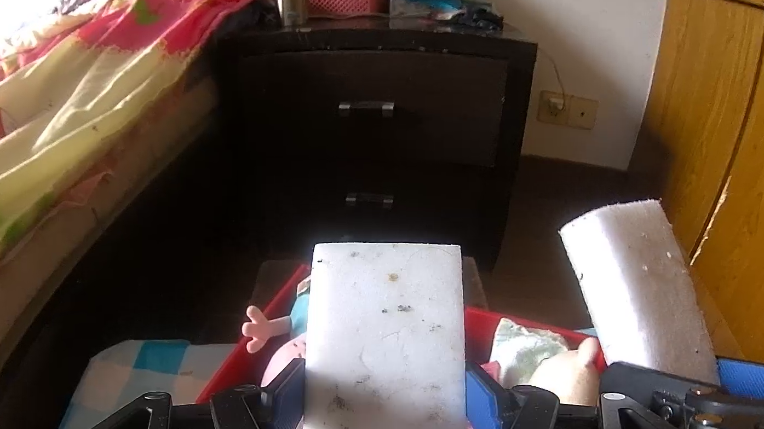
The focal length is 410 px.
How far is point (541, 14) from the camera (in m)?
0.80
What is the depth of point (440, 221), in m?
0.78
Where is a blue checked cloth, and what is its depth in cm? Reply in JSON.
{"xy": [137, 371], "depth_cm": 35.3}
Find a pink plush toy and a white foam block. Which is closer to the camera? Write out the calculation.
Pink plush toy: at (258, 330), depth ≈ 29.2 cm
White foam block: at (386, 360), depth ≈ 13.6 cm
Depths: 13.6 < 29.2
Closer to the camera: white foam block
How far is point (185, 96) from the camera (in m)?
0.56
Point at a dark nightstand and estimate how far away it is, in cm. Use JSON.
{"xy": [383, 114], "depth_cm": 62.6}
